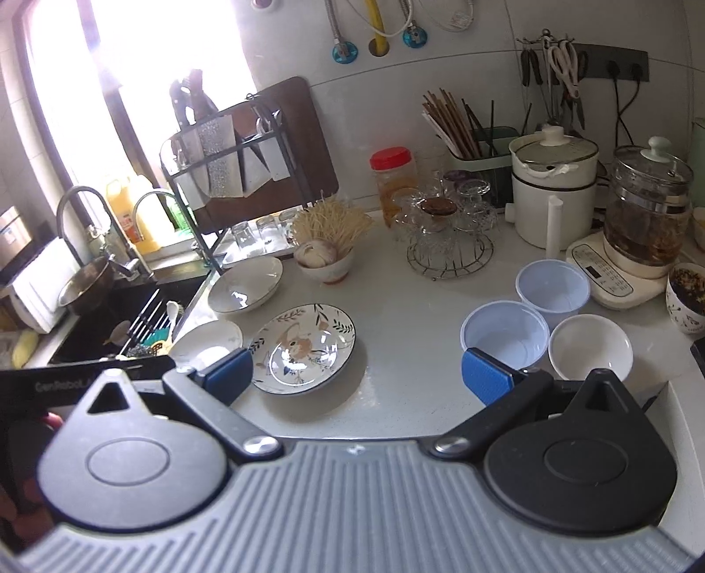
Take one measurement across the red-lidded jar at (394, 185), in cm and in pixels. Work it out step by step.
True size ≈ 9.1 cm
Edges: (378, 190), (417, 180)
Size in the image = sqrt((417 - 378)^2 + (190 - 180)^2) = 40 px
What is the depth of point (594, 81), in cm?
53.7
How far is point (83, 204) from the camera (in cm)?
106.6
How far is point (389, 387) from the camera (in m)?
0.426
